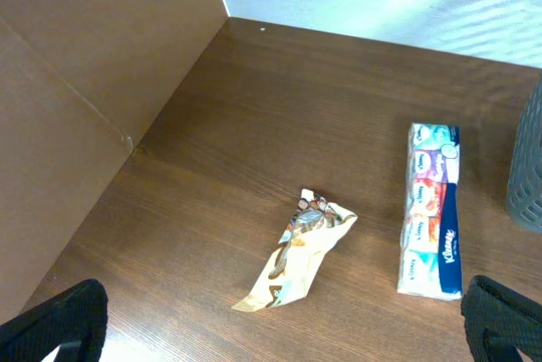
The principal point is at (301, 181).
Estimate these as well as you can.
Prompt: Relative to the camera, where is the long tissue pack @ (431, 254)? Axes are x forward, y left, z up; units are cm.
Response: (43.5, -17.3, -9.7)

Prompt: Assuming the axes x forward, y left, z up, what is the location of the small beige packet in cm relative to the camera?
Response: (48.0, -2.9, -5.9)

